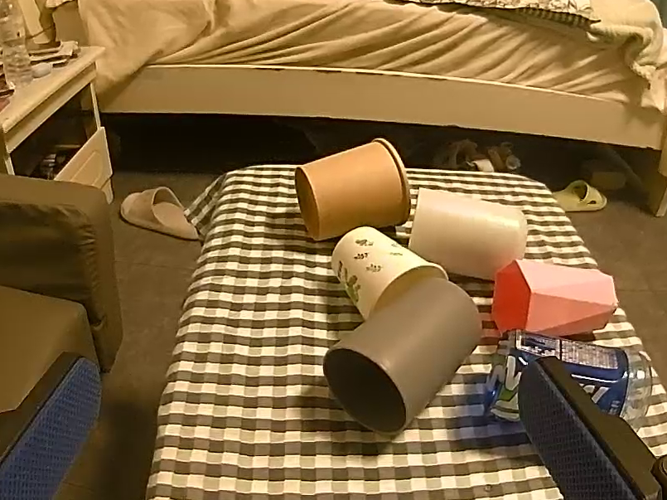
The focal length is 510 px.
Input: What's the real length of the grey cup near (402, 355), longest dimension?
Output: 11.5cm, roughly.
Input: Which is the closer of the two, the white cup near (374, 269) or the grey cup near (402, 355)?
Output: It's the grey cup.
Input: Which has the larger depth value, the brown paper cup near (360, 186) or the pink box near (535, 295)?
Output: The more distant is the brown paper cup.
